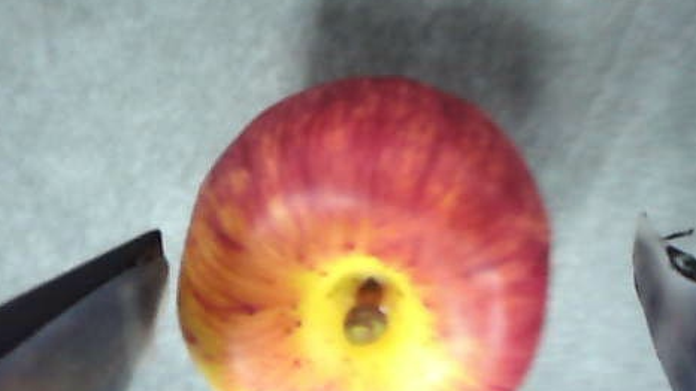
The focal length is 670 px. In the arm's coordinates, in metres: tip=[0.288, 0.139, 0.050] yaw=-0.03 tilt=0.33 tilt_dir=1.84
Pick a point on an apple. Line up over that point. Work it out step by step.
Apple: at (363, 272)
Spot straight below the gripper: (407, 250)
Gap right in the image ≈ -0.006 m
Gap up in the image ≈ 0.001 m
Image right, in the arm's axes = (cos(yaw), sin(yaw)) = (cos(-0.03), sin(-0.03)) = (1.000, -0.030)
Image up, in the arm's axes = (-sin(yaw), cos(yaw)) = (0.030, 1.000)
Move = gap right × image right + gap up × image up = -0.006 × (1.000, -0.030) + 0.001 × (0.030, 1.000) = (-0.006, 0.001) m
Target = tip + move = (0.288, 0.139) + (-0.006, 0.001) = (0.282, 0.140) m
Length of the move = √((-0.006)² + 0.001²) = 0.006 m
Lined up before the move (within 0.02 m)? 0.006 < 0.02, so yes
